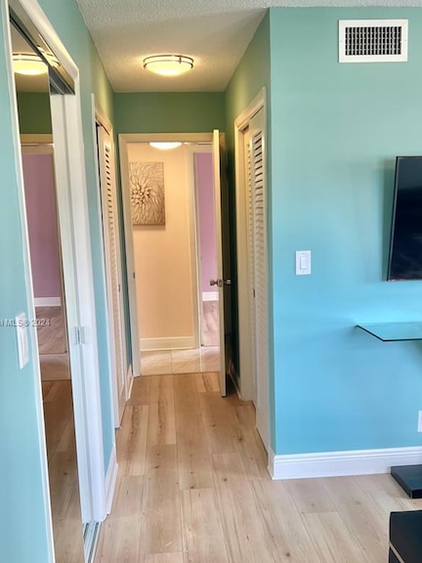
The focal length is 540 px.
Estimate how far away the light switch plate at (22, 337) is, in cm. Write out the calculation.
Opposite edges: (20, 314), (24, 366)
Real span: about 13.3 cm
Span in pixels = sqrt((24 - 20)^2 + (366 - 314)^2) = 52 px
Distance from the camera = focal length * real span / span in pixels = 540 * 13.3 / 52 = 138.1 cm
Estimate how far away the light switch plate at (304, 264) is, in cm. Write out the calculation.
Opposite edges: (303, 250), (303, 276)
Real span: about 13.8 cm
Span in pixels = 276 - 250 = 26 px
Distance from the camera = focal length * real span / span in pixels = 540 * 13.8 / 26 = 286.6 cm
